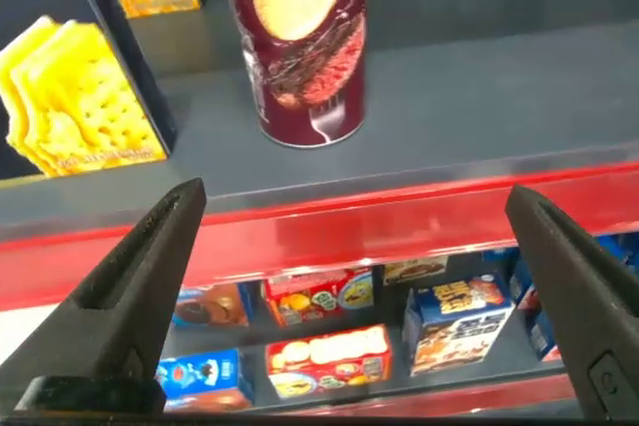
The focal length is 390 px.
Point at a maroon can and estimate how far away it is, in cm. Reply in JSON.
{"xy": [303, 34], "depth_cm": 16.9}
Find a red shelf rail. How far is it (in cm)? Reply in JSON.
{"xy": [370, 228], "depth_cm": 20.1}
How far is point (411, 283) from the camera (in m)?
0.598
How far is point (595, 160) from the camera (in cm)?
20.1
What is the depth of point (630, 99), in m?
0.225
